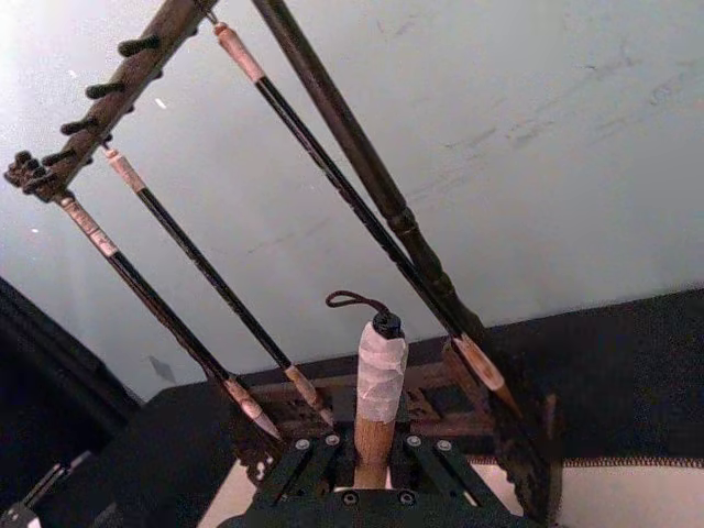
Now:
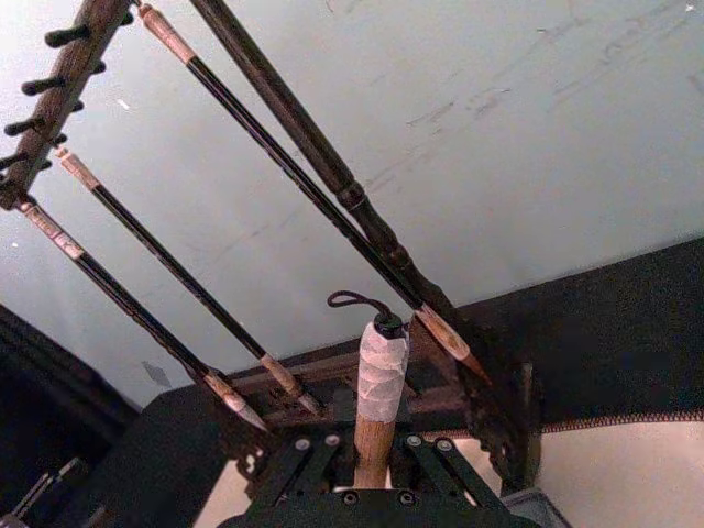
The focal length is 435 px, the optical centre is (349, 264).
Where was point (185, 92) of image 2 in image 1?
[225, 98]
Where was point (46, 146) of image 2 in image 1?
[94, 146]
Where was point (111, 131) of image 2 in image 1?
[146, 129]
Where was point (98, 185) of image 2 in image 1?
[144, 188]
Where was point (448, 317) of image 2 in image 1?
[485, 347]
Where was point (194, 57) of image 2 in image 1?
[263, 77]
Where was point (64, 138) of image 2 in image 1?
[110, 138]
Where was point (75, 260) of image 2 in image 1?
[108, 257]
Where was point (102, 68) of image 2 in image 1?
[161, 75]
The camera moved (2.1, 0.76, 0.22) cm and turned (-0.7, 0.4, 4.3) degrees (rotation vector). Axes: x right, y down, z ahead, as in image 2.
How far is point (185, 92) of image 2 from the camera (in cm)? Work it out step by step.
In image 1: (225, 98)
Lens distortion: small
Corrected for the turn = (225, 98) rotated by (0.7, -0.4, -4.3) degrees = (209, 101)
Parallax in x = 209 - 185 = 24 px
Pixels from centre = 209 - 349 = -140 px
Depth = (focal length * move right - pixels from centre * move ahead) / parallax = (435 * 2.1 - (-140) * 0.22) / 24 = (913.5 - (-30.8)) / 24 = 944.3 / 24 = 39.3 cm
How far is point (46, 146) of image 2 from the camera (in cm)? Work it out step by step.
In image 1: (94, 146)
Lens distortion: small
Corrected for the turn = (94, 146) rotated by (0.7, -0.4, -4.3) degrees = (81, 160)
Parallax in x = 81 - 46 = 35 px
Pixels from centre = 81 - 349 = -268 px
Depth = (focal length * move right - pixels from centre * move ahead) / parallax = (435 * 2.1 - (-268) * 0.22) / 35 = (913.5 - (-58.96)) / 35 = 972.46 / 35 = 27.8 cm
